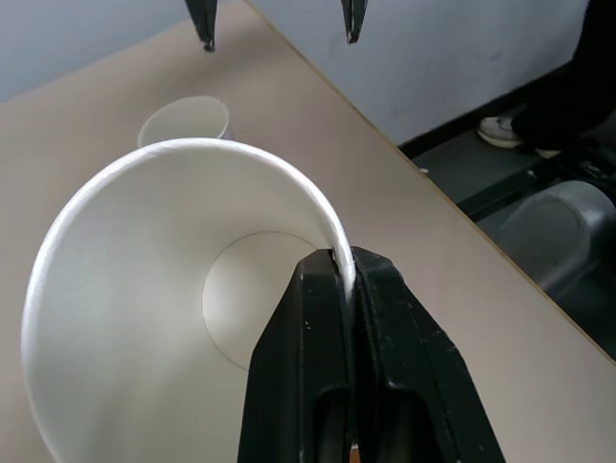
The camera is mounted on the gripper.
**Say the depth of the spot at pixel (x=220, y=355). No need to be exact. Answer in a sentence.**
Relative to the camera, the spot at pixel (x=220, y=355) sits at a depth of 15 centimetres.

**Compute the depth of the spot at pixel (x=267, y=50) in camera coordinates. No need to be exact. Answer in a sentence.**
The camera sees the spot at pixel (x=267, y=50) at a depth of 49 centimetres.

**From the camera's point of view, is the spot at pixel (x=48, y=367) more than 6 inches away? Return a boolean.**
False

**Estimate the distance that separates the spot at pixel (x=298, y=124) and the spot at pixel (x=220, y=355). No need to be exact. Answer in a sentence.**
The real-world distance between the spot at pixel (x=298, y=124) and the spot at pixel (x=220, y=355) is approximately 31 centimetres.

